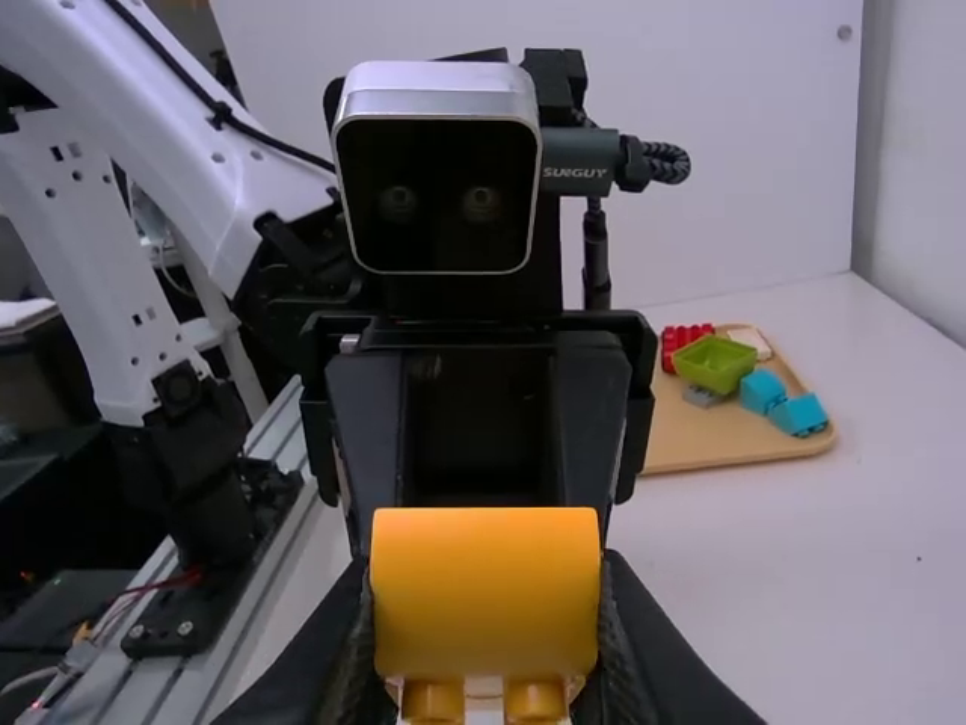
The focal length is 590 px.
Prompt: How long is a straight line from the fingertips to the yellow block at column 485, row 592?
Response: 17 millimetres

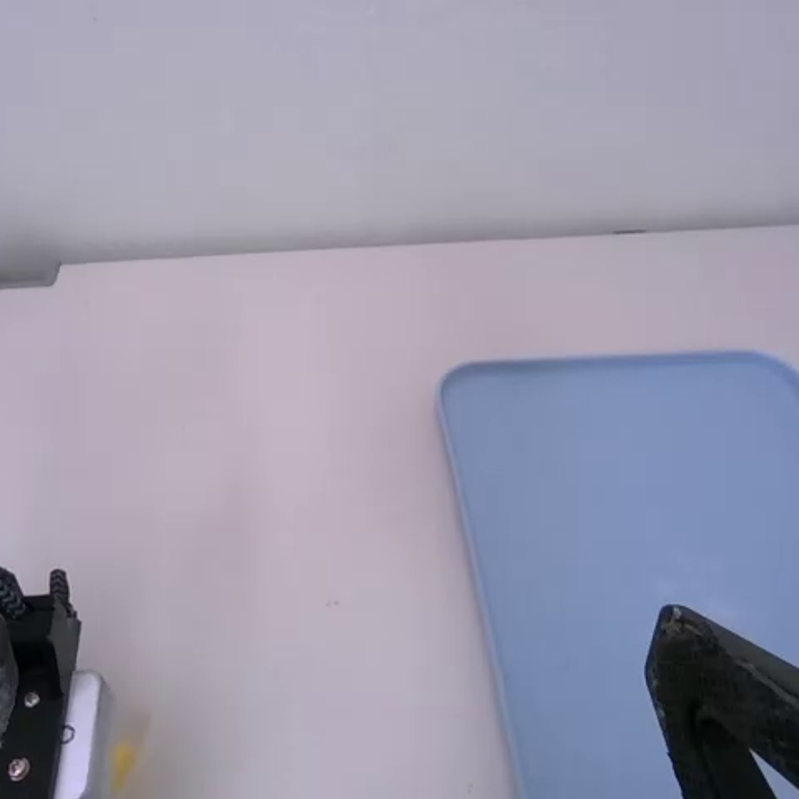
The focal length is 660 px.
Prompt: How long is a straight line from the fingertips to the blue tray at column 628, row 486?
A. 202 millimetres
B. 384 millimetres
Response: B. 384 millimetres

